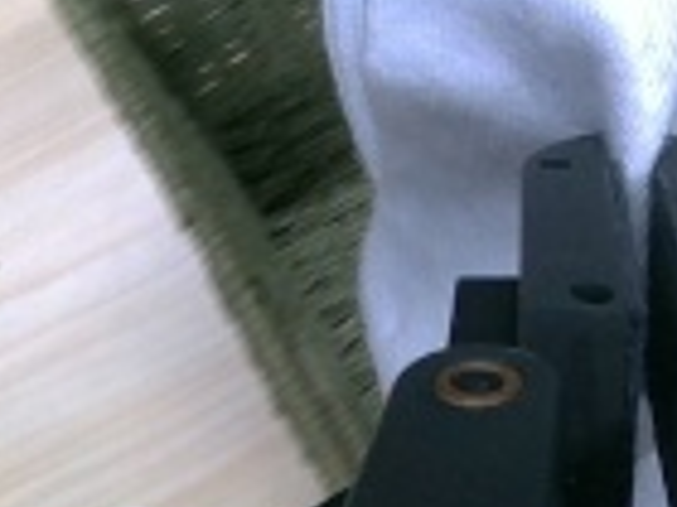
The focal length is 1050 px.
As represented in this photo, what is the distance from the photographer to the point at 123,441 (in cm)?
33.4

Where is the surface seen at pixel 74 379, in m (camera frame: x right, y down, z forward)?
(-0.077, 0.038, 0.340)

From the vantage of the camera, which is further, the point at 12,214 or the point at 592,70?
the point at 12,214

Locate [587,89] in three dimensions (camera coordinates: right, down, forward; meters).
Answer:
(0.028, -0.018, 0.113)

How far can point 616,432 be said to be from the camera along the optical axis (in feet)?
0.269

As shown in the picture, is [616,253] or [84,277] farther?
[84,277]

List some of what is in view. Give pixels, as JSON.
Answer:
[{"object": "woven olive basket", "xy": [195, 84]}]

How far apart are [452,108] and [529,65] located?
1.4 cm

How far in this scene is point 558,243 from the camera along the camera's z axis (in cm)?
9.0

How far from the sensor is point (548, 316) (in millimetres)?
82

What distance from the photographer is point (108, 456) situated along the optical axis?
334 mm

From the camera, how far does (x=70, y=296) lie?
346mm

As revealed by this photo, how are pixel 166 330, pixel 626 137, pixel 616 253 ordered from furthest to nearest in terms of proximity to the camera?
pixel 166 330 > pixel 626 137 > pixel 616 253

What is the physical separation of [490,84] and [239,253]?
118mm

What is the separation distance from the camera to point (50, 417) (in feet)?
1.113

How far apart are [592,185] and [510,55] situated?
1.01 inches

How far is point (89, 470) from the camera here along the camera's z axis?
1.097ft

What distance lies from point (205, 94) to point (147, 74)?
68 mm
